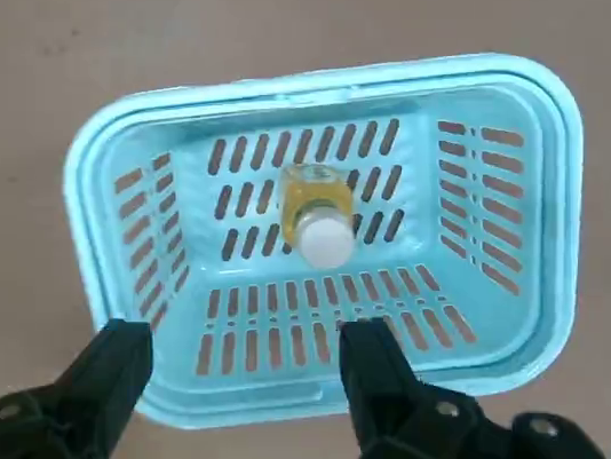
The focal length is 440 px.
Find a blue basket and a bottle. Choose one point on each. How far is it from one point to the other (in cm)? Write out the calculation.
Blue basket: at (458, 149), depth ≈ 39.5 cm
Bottle: at (317, 195), depth ≈ 35.1 cm
Offset in the image plane ≈ 13.6 cm
Depth offset = 39.5 - 35.1 = 4.4 cm
Distance = sqrt(offset in the image plane^2 + depth offset^2) = sqrt(13.6^2 + 4.4^2) = 14.3 cm
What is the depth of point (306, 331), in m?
0.376
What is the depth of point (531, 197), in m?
0.303
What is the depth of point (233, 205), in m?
0.459
